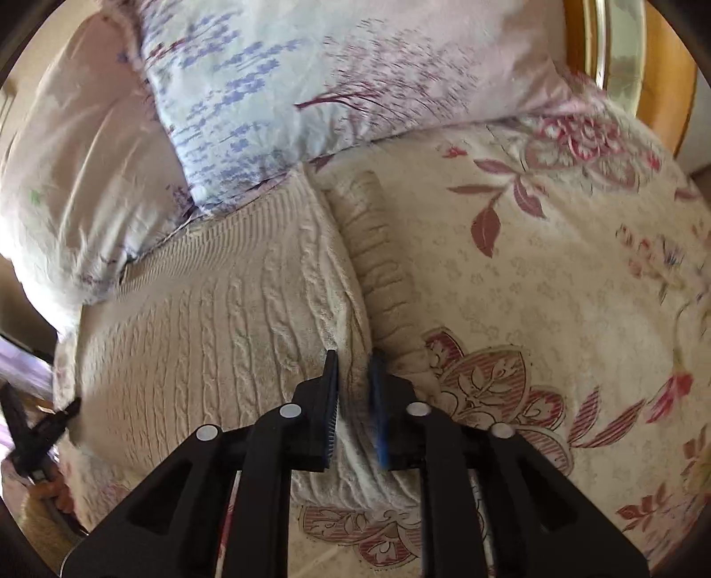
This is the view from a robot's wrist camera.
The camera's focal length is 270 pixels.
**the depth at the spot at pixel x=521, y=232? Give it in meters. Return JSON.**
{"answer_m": 0.142}

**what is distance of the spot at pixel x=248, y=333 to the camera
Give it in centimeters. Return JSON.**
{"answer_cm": 14.5}

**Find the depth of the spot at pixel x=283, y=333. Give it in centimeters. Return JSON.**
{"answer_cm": 13.9}

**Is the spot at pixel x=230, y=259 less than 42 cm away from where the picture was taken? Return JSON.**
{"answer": true}

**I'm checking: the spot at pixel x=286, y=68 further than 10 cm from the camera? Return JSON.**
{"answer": true}

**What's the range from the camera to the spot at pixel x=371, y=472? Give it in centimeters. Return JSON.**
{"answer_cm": 9.8}

